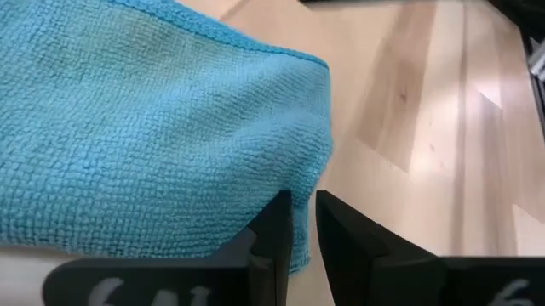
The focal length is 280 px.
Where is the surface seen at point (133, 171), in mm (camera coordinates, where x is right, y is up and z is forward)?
(-43, -5, 83)

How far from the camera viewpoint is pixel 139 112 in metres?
0.09

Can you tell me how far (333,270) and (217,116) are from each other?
0.07m

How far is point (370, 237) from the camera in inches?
2.63

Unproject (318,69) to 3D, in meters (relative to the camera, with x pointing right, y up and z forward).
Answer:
(0.021, 0.042, 0.133)

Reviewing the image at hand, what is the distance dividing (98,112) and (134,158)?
21 millimetres

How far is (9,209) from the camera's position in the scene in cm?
6.9

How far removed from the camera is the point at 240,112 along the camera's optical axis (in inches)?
4.27

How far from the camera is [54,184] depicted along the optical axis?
0.07 metres

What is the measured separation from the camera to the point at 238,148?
0.10 m

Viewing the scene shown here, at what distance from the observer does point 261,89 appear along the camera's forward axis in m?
0.11

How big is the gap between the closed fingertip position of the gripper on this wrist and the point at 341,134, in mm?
42

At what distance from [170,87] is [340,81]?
8.6 centimetres

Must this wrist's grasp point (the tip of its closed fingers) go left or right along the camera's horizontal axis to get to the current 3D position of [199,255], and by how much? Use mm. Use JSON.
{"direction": "left", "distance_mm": 35}

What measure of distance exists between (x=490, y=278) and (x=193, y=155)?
82mm

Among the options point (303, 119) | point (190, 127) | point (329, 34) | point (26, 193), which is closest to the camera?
point (26, 193)

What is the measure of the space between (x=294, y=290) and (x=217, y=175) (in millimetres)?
48

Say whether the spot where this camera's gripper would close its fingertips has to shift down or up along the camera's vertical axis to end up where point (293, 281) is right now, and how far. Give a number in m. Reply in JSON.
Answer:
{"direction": "down", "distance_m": 0.026}

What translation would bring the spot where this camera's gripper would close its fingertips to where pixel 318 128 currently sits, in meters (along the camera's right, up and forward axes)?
(0.009, 0.031, 0.010)

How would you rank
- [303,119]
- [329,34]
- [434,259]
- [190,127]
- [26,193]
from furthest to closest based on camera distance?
[329,34], [303,119], [190,127], [26,193], [434,259]

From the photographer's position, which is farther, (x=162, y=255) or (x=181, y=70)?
(x=181, y=70)

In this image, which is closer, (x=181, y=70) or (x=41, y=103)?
(x=41, y=103)

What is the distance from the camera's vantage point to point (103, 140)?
8.4 centimetres

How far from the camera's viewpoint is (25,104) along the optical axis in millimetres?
81

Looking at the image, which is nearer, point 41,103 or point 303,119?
point 41,103

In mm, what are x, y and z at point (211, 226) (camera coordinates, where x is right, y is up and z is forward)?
(-21, -23, 91)
